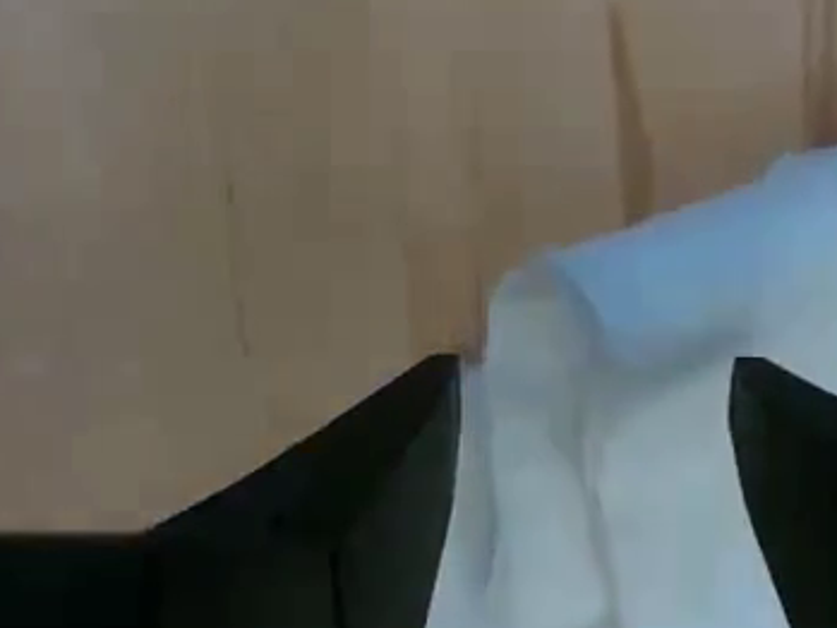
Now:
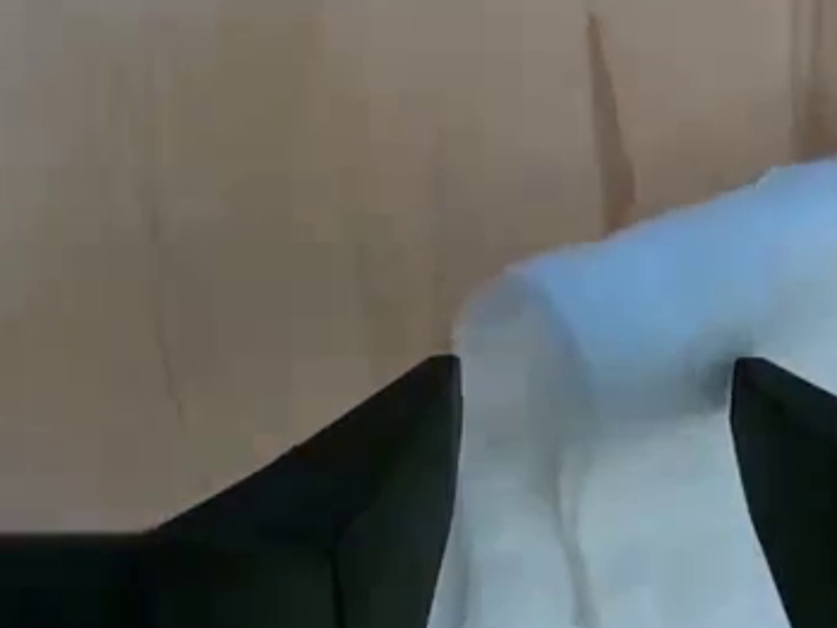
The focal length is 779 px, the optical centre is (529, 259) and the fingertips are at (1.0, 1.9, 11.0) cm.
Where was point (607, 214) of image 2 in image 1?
[628, 192]
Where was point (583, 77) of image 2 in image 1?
[605, 64]
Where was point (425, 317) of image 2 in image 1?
[463, 286]
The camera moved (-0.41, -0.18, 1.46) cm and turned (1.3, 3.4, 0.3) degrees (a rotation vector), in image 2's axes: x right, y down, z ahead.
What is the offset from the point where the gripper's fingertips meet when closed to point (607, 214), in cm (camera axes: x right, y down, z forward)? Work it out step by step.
Match in image 1: (628, 192)
Lens distortion: small
With the camera's turn undone = (628, 192) rotated by (-1.3, -3.4, -0.3) degrees = (581, 210)
Disparity in x = 581 − 607 = -26 px
Pixels from centre = 581 − 529 = 52 px
Depth = (focal length × move right − pixels from centre × move ahead) / disparity = (779 × (-0.41) − 52 × 1.46) / (-26) = (-319.39 − 75.92) / (-26) = -395.31 / (-26) = 15.2 cm
Right of the camera = (x − centre x) × depth / focal length = (607 − 529) × 15.2 / 779 = 1.5 cm
Down from the camera = (y − centre y) × depth / focal length = (214 − 259) × 15.2 / 779 = -0.9 cm
Offset = (right, down, depth) − fingertips = (1.5, -0.9, 15.2) − (1.0, 1.9, 11.0) = (0.5, -2.8, 4.2) cm
Between the fingers? no
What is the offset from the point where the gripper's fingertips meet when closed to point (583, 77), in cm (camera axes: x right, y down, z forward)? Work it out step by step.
Match in image 1: (605, 64)
Lens distortion: small
With the camera's turn undone = (605, 64) rotated by (-1.3, -3.4, -0.3) degrees = (557, 83)
Disparity in x = 557 − 583 = -26 px
Pixels from centre = 557 − 529 = 28 px
Depth = (focal length × move right − pixels from centre × move ahead) / disparity = (779 × (-0.41) − 28 × 1.46) / (-26) = (-319.39 − 40.88) / (-26) = -360.27 / (-26) = 13.9 cm
Right of the camera = (x − centre x) × depth / focal length = (583 − 529) × 13.9 / 779 = 1.0 cm
Down from the camera = (y − centre y) × depth / focal length = (77 − 259) × 13.9 / 779 = -3.2 cm
Offset = (right, down, depth) − fingertips = (1.0, -3.2, 13.9) − (1.0, 1.9, 11.0) = (0.0, -5.1, 2.9) cm
Between the fingers? no
